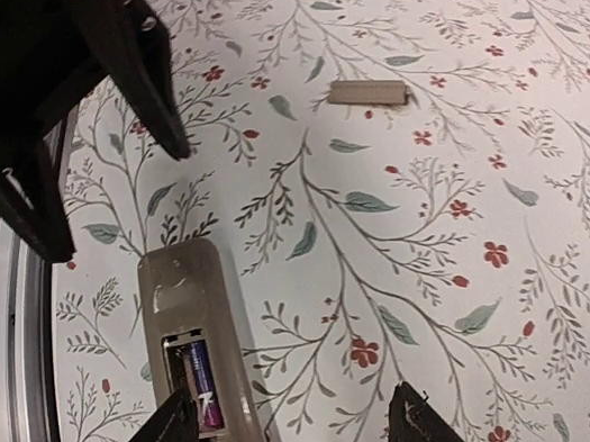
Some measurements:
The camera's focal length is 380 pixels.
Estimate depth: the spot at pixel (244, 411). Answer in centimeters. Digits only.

16.4

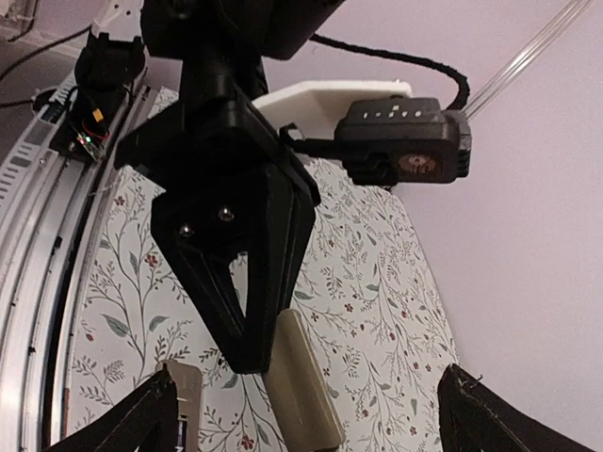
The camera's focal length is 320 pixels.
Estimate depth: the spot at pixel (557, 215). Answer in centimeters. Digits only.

52.8

